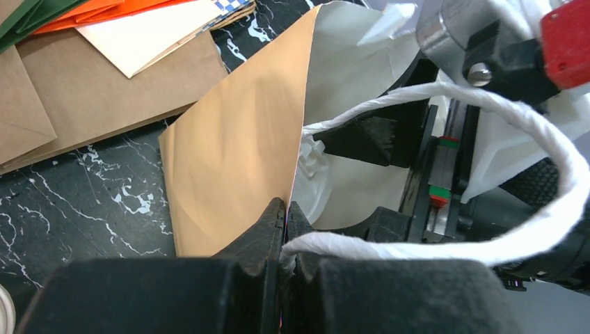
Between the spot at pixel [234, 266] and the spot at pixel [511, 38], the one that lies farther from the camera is the spot at pixel [511, 38].
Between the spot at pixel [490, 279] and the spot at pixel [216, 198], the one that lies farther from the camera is the spot at pixel [216, 198].
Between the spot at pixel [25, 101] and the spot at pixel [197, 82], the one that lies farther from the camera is the spot at pixel [197, 82].
